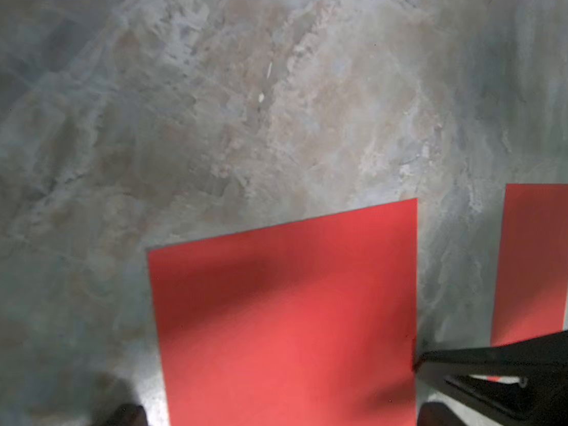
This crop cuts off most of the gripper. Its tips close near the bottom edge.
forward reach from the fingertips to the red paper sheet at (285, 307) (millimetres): 37
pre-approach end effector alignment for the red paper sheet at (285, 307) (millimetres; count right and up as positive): 1, 6
